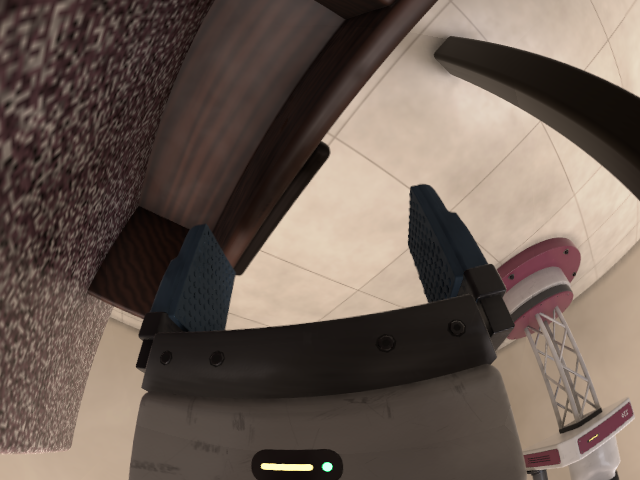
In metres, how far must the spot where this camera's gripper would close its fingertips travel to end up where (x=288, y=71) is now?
0.202

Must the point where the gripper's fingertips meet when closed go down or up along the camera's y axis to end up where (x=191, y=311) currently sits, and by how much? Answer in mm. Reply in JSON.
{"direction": "down", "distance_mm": 31}

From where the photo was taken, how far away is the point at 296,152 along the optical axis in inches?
5.21

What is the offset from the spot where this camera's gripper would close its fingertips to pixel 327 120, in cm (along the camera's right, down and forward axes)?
(0.8, -5.4, -1.0)

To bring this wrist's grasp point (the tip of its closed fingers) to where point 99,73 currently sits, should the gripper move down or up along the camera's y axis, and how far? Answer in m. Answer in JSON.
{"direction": "up", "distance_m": 0.094}

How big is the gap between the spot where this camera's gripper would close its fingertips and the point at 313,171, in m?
0.073

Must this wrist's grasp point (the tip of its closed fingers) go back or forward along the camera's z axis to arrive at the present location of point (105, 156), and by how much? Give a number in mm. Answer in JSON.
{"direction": "forward", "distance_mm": 35}

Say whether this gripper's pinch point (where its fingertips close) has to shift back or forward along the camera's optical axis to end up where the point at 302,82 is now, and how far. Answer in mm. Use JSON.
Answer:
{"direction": "forward", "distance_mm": 98}

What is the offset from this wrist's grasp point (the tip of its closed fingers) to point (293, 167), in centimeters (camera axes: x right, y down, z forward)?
(-1.0, -3.5, 0.7)

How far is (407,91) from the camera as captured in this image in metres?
0.432

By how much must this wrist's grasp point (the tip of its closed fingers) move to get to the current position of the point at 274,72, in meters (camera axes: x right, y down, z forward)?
(-0.042, -0.168, 0.108)

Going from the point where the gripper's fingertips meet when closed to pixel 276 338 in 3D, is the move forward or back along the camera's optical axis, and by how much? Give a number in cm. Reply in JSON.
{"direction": "back", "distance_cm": 6.6}

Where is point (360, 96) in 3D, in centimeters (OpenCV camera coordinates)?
(7.3, -25.8, 44.1)

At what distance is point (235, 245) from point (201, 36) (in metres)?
0.220

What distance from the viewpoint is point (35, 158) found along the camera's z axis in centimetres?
7.9

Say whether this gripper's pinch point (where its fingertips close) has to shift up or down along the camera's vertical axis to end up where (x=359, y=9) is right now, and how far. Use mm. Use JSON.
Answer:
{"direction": "up", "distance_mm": 142}

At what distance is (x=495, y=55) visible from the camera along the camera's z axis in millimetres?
237

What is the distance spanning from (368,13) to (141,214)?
0.370 meters

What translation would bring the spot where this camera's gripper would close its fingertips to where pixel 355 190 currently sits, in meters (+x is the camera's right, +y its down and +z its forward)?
(0.081, -0.105, 0.451)
